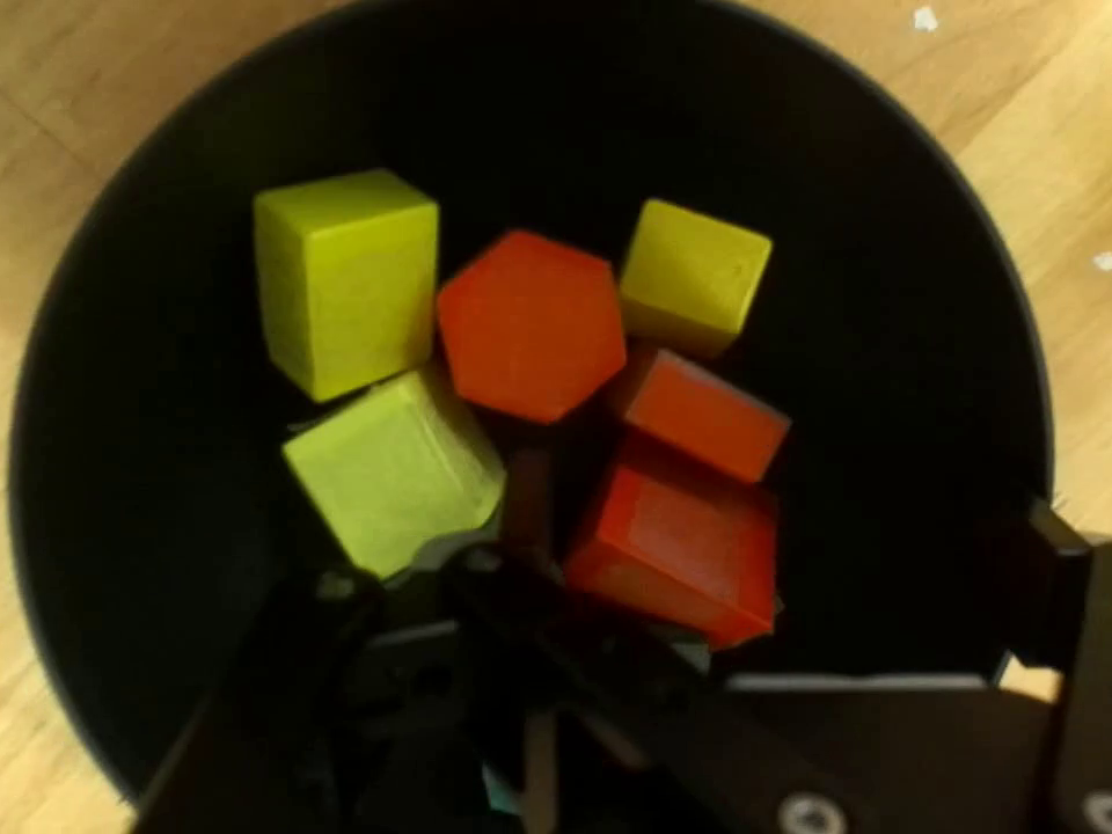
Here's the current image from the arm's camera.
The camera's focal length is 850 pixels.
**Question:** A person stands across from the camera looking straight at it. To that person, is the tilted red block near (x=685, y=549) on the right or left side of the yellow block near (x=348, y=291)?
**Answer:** left

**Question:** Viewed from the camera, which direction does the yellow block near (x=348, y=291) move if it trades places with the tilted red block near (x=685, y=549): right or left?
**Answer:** right

